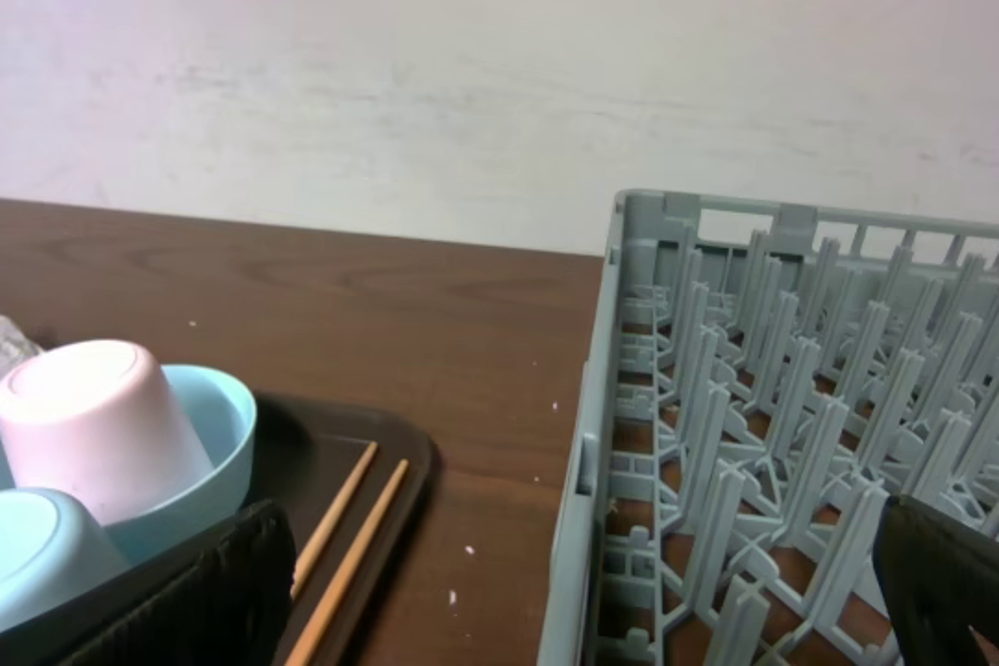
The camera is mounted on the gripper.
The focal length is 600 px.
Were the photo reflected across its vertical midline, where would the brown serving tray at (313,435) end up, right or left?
right
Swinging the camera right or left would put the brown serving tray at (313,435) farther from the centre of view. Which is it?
right
